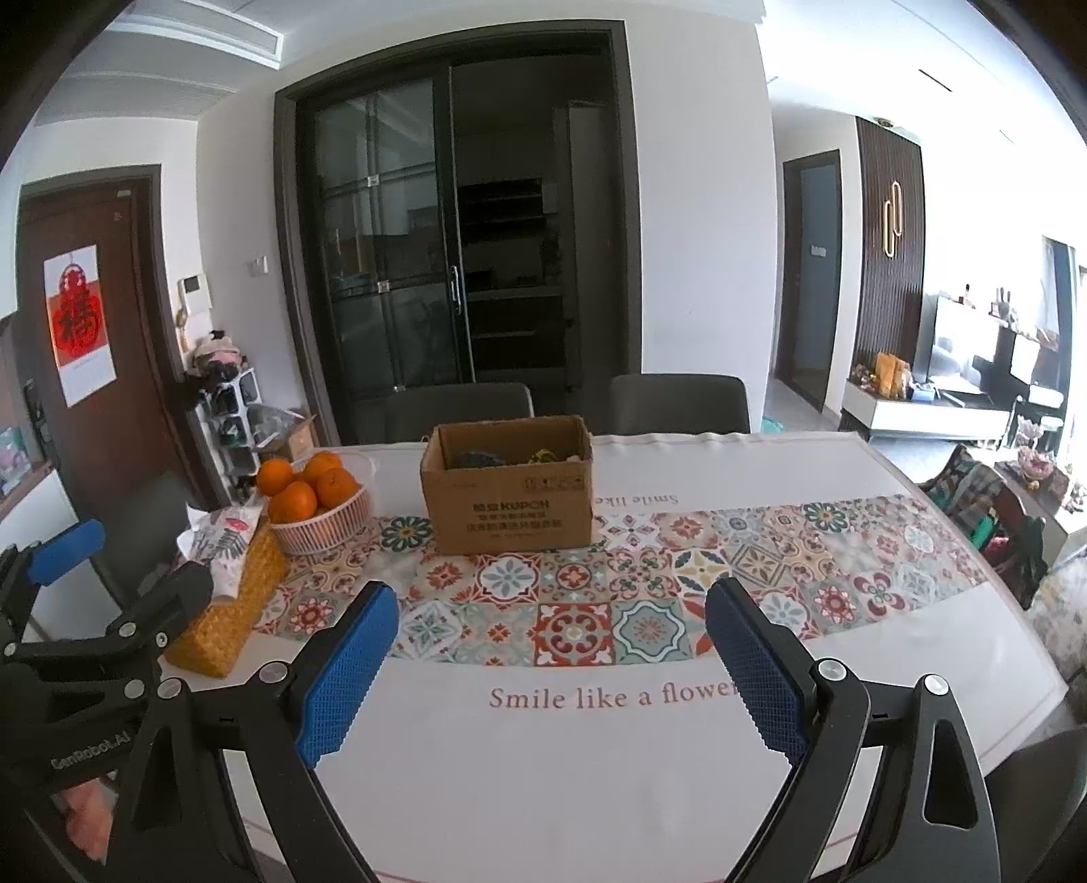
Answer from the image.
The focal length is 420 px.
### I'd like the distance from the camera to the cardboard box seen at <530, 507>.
57.2 centimeters.

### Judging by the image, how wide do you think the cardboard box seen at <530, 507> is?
22.6 centimeters.

